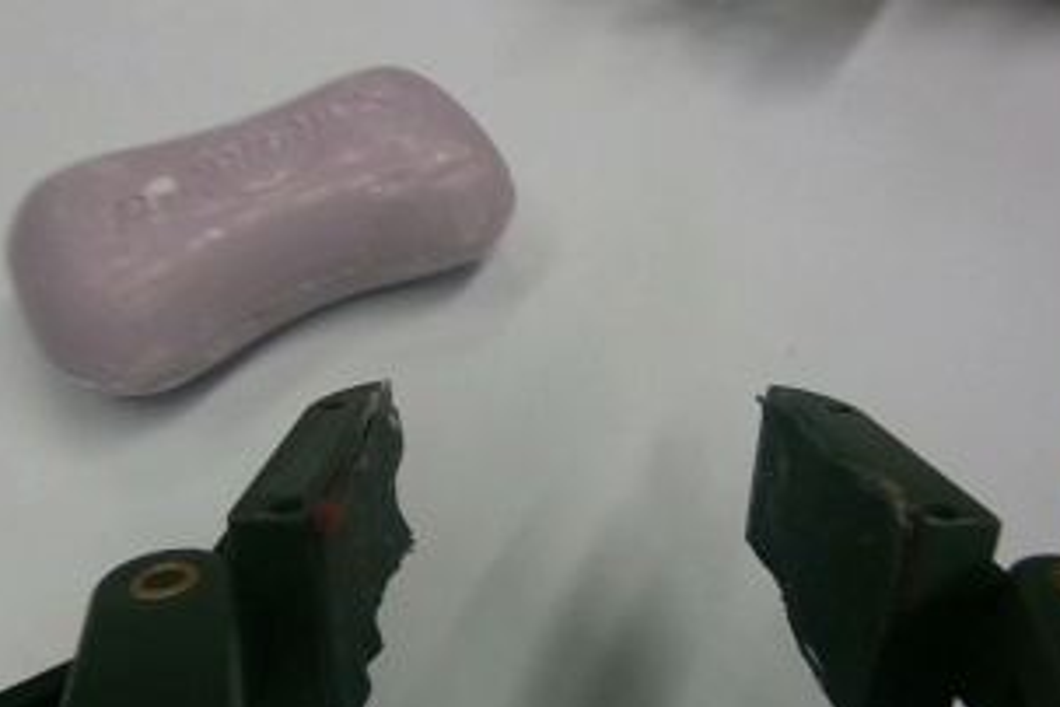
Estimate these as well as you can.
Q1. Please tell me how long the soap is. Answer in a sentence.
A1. The span of the soap along its longest direction is 9.0cm.

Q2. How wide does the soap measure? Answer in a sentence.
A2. For the soap, the width is 3.9cm.

